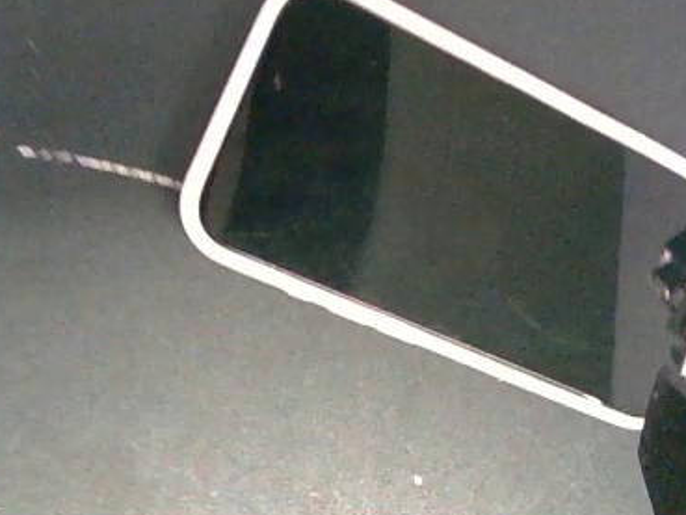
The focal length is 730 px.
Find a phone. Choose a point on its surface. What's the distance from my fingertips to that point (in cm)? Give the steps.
Where the fingertips would meet: pixel (310, 414), depth: about 9.6 cm
Phone: pixel (391, 175), depth: about 18.5 cm
Ahead = object depth - fingertip depth = 18.5 - 9.6 = 8.9 cm
Right of the fingertips: about 2.1 cm
Down from the fingertips: about -3.0 cm
Straight-line distance = sqrt(ahead^2 + right^2 + down^2) = sqrt(8.9^2 + 2.1^2 + (-3.0)^2) = 9.6 cm
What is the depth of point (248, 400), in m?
0.183
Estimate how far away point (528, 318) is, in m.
0.199
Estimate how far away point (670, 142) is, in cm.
22.1
